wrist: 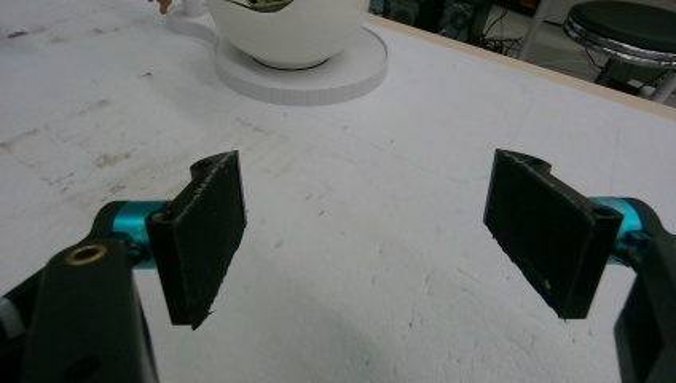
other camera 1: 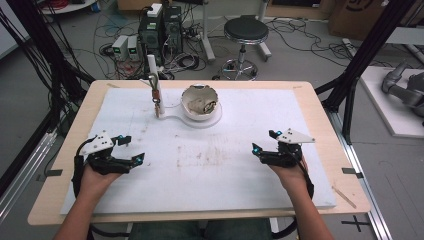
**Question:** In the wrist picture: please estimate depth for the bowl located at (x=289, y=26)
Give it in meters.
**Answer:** It's 0.247 m away.

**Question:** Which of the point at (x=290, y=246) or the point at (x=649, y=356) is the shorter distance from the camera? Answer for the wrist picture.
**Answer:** The point at (x=649, y=356), it seems.

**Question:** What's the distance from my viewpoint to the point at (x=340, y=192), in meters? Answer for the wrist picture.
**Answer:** The camera is 0.219 m from the point at (x=340, y=192).

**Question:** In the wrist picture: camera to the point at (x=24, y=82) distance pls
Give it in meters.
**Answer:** 0.288 m.

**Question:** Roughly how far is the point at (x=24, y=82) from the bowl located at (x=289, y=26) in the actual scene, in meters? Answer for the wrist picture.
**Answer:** I'd say 0.233 m.

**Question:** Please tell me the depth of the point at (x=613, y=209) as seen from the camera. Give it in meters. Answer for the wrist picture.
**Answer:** Roughly 0.076 m.

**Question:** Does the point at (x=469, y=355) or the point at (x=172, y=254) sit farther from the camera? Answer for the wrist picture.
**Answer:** I'd go with the point at (x=469, y=355).

